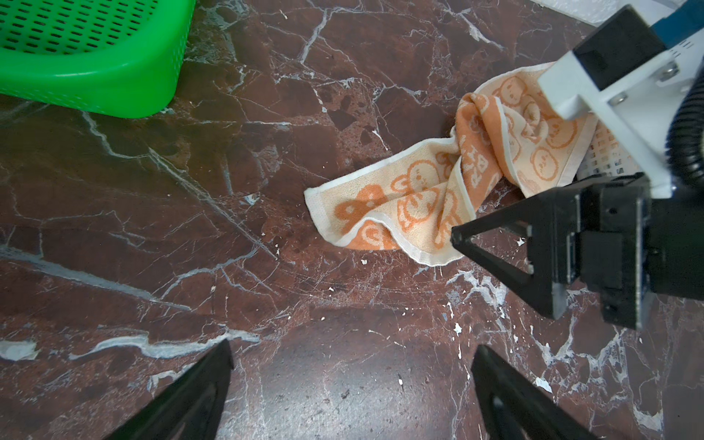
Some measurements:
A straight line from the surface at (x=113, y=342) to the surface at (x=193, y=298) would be 5.7 centimetres long.
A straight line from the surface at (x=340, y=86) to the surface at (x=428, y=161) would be 12.9 centimetres long.
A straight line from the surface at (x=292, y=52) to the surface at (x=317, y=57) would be 2.8 centimetres long.
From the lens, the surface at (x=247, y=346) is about 20.9 centimetres away.
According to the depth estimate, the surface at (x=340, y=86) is 28.3 centimetres from the camera.
